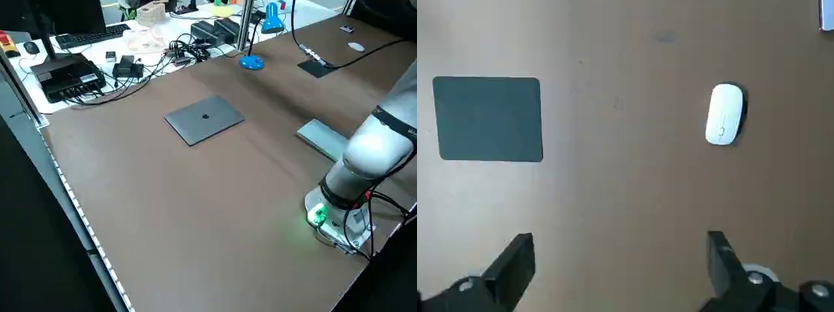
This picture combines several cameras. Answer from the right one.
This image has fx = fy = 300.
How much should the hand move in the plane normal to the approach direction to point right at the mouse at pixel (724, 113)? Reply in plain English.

Roughly 161 mm to the right and 43 mm up.

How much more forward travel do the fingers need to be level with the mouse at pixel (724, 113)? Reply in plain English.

Something like 380 mm.

